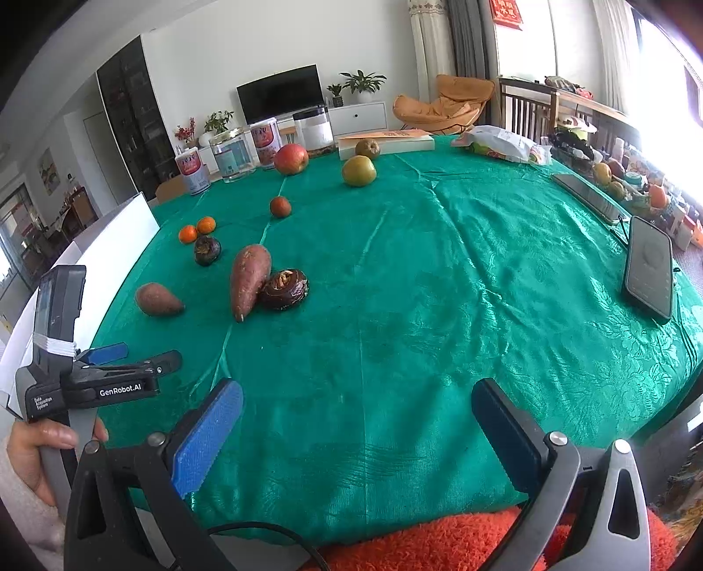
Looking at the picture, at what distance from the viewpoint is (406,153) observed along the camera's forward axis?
502 millimetres

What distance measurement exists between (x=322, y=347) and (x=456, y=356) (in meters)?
0.10

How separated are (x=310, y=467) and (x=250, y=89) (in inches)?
126.88

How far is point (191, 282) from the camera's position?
0.30 m

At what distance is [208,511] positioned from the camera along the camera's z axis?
0.12 meters

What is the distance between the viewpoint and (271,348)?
0.21 m

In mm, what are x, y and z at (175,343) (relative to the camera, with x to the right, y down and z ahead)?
(-184, 43, 232)

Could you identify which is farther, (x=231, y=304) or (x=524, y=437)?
(x=231, y=304)

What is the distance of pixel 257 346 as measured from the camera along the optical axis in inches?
8.51

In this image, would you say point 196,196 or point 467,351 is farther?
point 196,196

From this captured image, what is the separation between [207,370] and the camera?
8.06 inches

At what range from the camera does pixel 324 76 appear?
207.8cm

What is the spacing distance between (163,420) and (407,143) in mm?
609

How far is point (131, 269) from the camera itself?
14.80 inches

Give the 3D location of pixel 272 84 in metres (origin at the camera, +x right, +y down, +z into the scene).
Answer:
(-0.876, -2.283, 2.060)

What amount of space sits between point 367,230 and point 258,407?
0.22 m

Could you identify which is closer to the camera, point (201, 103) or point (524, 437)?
point (524, 437)
